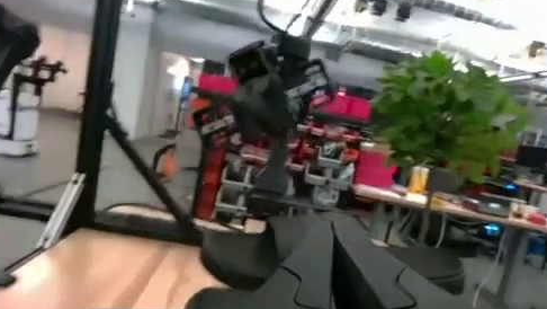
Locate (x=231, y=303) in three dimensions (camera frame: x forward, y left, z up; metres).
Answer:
(0.211, 0.025, -0.088)

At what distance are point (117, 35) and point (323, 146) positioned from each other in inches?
61.92

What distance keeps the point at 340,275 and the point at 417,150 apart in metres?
0.469

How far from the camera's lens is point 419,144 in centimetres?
50.4

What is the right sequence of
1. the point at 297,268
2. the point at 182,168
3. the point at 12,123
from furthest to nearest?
the point at 12,123
the point at 182,168
the point at 297,268

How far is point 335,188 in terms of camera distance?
2144 millimetres

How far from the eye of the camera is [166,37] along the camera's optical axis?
14.130 feet

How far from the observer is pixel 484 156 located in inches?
19.57

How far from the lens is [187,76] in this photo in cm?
436.0

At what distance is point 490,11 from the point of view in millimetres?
3394

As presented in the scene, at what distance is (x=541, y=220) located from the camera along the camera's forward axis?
6.971ft

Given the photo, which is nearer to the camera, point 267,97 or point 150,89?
point 267,97

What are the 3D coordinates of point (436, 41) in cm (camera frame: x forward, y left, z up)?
(383.9, -175.0, 121.5)

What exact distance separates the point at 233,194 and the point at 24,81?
2376 mm

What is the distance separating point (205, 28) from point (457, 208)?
3.423m

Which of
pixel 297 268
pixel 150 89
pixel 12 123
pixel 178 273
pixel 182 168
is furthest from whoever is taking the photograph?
pixel 150 89

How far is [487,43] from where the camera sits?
12.517ft

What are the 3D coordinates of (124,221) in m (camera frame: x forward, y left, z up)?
(0.736, 0.298, -0.135)

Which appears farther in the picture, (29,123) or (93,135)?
(29,123)

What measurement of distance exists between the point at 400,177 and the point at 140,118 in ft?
10.271

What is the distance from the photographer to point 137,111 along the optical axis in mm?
4336

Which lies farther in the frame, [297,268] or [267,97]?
[267,97]

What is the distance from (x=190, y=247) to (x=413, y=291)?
0.708 meters
